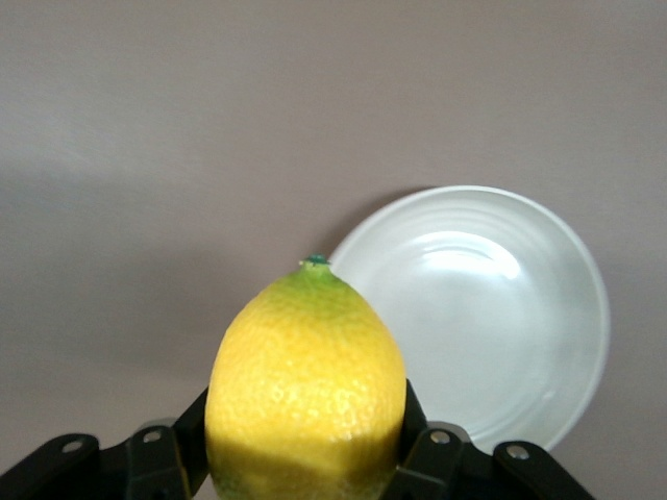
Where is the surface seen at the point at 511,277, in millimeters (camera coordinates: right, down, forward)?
(117, 16, 270)

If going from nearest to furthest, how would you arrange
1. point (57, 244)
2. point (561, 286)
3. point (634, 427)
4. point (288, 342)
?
point (288, 342) → point (57, 244) → point (561, 286) → point (634, 427)

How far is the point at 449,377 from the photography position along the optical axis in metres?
0.27

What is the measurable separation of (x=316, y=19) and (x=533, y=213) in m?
0.18

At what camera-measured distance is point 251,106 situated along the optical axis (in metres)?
0.25

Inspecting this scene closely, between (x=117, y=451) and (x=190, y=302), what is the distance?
0.495 ft

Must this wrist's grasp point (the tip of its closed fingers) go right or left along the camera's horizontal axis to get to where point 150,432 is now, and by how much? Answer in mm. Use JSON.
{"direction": "left", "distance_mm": 44}

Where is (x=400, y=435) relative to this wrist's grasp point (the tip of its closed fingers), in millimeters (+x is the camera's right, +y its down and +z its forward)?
(29, -8, -44)

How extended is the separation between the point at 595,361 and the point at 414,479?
0.784 ft

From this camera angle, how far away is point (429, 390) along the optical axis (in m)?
0.27

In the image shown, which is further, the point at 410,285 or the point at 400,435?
the point at 410,285

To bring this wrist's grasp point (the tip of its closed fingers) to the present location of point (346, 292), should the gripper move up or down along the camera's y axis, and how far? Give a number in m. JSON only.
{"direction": "up", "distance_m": 0.051}

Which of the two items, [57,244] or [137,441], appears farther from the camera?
[57,244]

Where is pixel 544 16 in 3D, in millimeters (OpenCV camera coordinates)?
(136, -157, 263)

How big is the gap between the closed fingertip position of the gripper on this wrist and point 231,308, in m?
0.12

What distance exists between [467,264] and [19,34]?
0.991ft

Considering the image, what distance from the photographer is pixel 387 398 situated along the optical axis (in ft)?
0.36

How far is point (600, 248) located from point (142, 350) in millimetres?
322

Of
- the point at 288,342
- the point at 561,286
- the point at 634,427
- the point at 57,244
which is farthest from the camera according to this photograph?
the point at 634,427

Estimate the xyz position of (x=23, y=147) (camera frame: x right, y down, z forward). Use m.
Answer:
(-0.187, -0.064, 0.239)

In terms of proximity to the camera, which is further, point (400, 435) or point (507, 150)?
point (507, 150)

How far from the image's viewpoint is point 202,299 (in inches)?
10.25

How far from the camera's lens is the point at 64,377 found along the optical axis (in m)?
0.26

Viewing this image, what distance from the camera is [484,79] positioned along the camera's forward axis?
0.26 meters

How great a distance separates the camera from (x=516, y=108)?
26.8 centimetres

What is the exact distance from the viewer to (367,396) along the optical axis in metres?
0.11
